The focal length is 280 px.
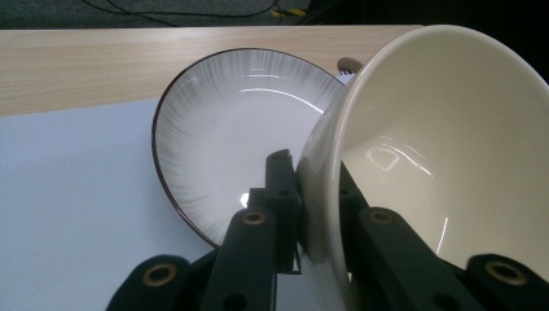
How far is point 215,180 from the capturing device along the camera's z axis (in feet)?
0.64

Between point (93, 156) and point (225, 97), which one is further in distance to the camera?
point (225, 97)

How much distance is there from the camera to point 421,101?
0.12 metres

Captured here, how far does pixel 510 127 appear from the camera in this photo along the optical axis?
0.344 feet

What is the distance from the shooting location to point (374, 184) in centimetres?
14.1

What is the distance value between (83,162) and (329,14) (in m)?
1.22

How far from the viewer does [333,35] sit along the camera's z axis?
37.5cm

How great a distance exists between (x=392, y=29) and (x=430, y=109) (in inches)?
14.84

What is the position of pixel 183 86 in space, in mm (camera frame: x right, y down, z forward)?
(-65, -49, 198)

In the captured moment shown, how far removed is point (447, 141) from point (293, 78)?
151 millimetres

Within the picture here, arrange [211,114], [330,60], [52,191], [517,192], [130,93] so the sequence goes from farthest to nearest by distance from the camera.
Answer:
[330,60] → [130,93] → [211,114] → [52,191] → [517,192]

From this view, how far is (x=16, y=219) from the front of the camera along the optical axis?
0.505ft

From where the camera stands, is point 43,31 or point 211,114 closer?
point 211,114

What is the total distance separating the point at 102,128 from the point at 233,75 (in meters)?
0.10

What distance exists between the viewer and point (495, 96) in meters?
0.10

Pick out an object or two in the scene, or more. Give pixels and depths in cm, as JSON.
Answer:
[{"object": "white plate", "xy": [222, 148], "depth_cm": 21.0}]

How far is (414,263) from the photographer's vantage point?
0.172 feet

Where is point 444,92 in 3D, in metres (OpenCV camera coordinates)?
(0.070, -0.026, 0.114)
